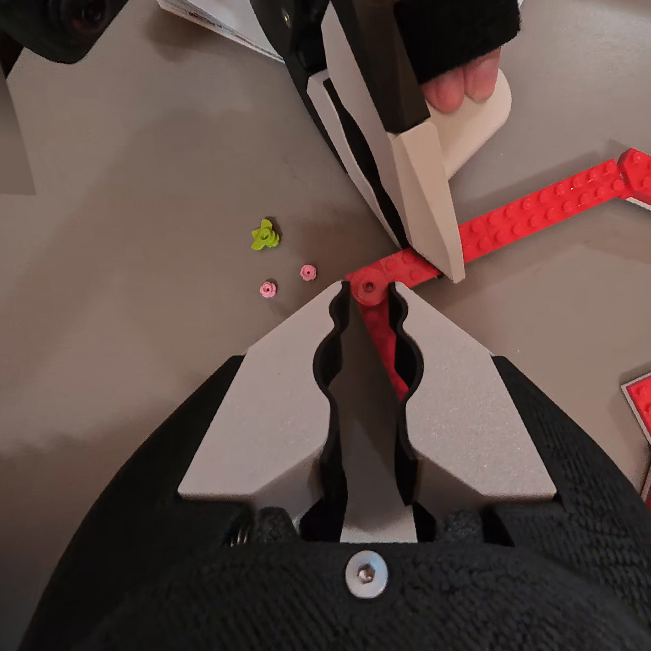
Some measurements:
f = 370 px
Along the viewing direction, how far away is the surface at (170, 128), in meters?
0.200 m

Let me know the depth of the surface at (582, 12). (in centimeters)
16.5 cm

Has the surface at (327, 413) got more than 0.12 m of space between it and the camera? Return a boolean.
false

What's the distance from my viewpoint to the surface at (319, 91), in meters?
0.151 m

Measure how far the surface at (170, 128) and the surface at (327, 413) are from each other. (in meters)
0.187 m

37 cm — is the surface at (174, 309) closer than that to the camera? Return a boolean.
true

